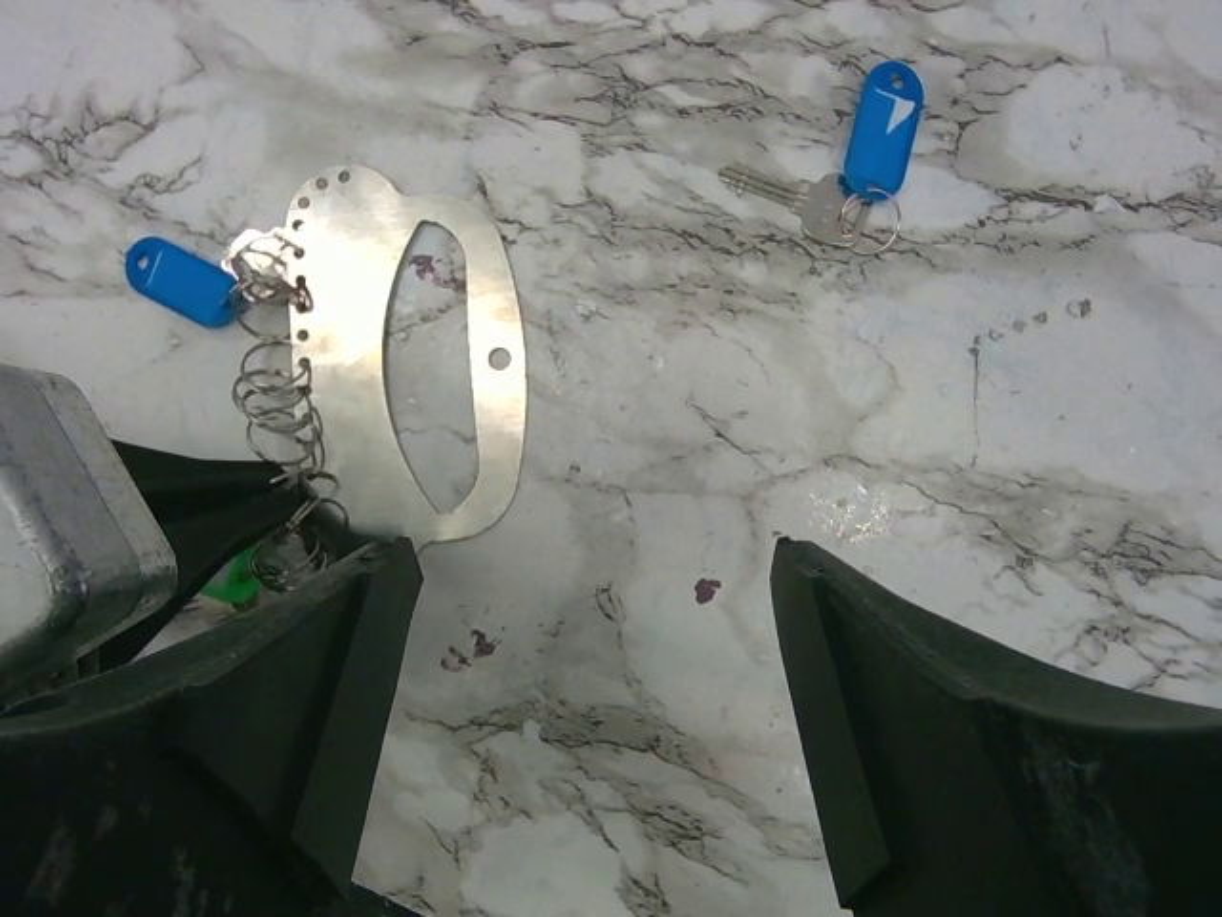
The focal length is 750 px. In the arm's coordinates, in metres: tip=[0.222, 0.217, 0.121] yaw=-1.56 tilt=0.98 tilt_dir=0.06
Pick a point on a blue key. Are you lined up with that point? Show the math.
Blue key: pixel (176, 277)
Where the gripper would land if lowered straight down: (629, 556)
Error right in the image ~ -0.161 m
Error up in the image ~ 0.103 m
Image right, in the arm's axes = (cos(yaw), sin(yaw)) = (cos(-1.56), sin(-1.56)) = (0.011, -1.000)
Image up, in the arm's axes = (-sin(yaw), cos(yaw)) = (1.000, 0.011)
Move = error right * image right + error up * image up = -0.161 * (0.011, -1.000) + 0.103 * (1.000, 0.011) = (0.101, 0.162) m
Goal = tip + move = (0.222, 0.217) + (0.101, 0.162) = (0.323, 0.379) m
Distance to move = sqrt(0.101**2 + 0.162**2) = 0.191 m
Lined up (within 0.02 m)? 0.191 >= 0.02, so no
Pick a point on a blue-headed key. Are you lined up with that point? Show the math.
Blue-headed key: pixel (892, 94)
Where the gripper would land if lowered straight down: (629, 556)
Error right in the image ~ 0.095 m
Error up in the image ~ 0.154 m
Image right, in the arm's axes = (cos(yaw), sin(yaw)) = (cos(-1.56), sin(-1.56)) = (0.011, -1.000)
Image up, in the arm's axes = (-sin(yaw), cos(yaw)) = (1.000, 0.011)
Move = error right * image right + error up * image up = 0.095 * (0.011, -1.000) + 0.154 * (1.000, 0.011) = (0.155, -0.093) m
Goal = tip + move = (0.222, 0.217) + (0.155, -0.093) = (0.377, 0.124) m
Distance to move = sqrt(0.155**2 + (-0.093)**2) = 0.181 m
Lined up (within 0.02 m)? 0.181 >= 0.02, so no
